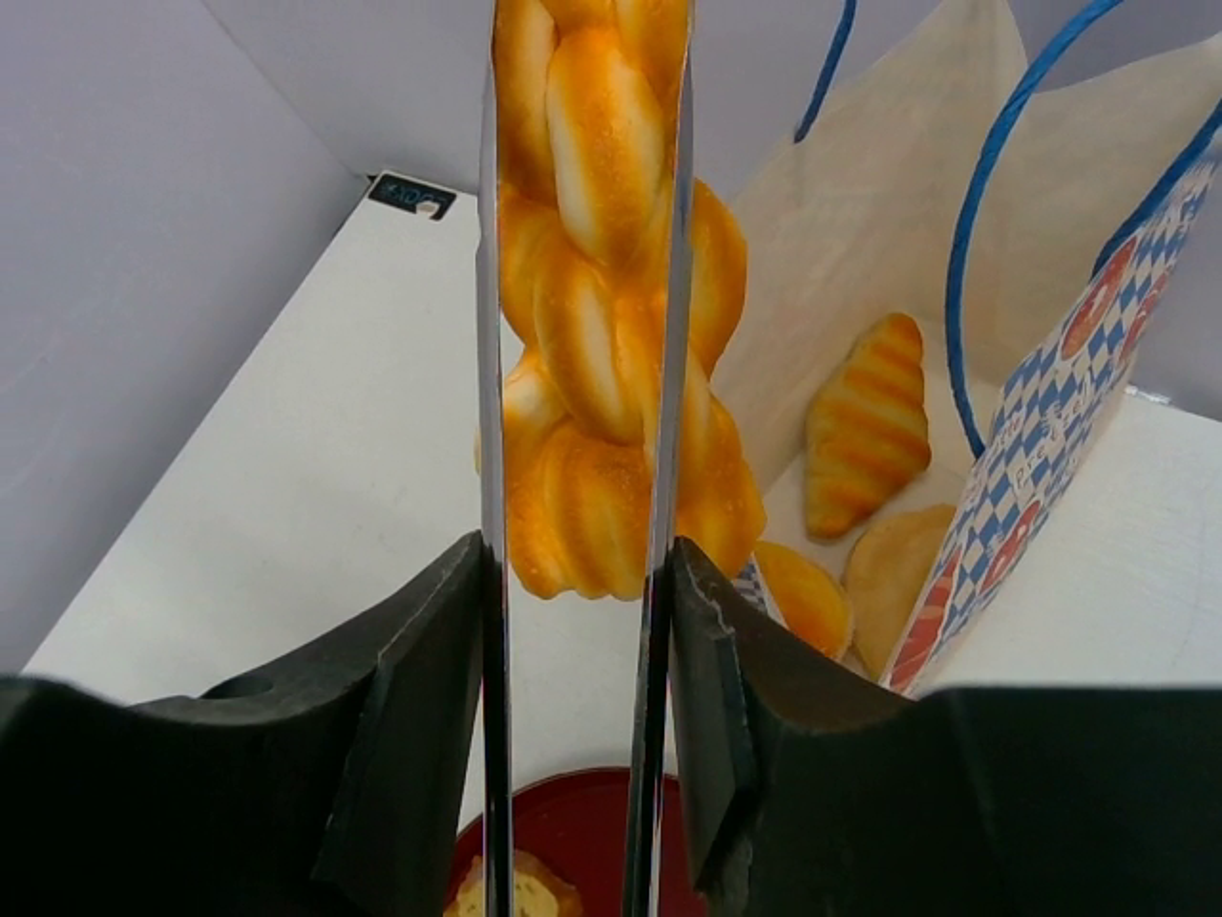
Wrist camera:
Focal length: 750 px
breadth of the fake bread loaf at column 867, row 425: 0.07 m.
the fake bread loaf at column 867, row 425 longest visible dimension: 0.12 m.
further back: the fake bread loaf at column 867, row 425 or the bag: The fake bread loaf.
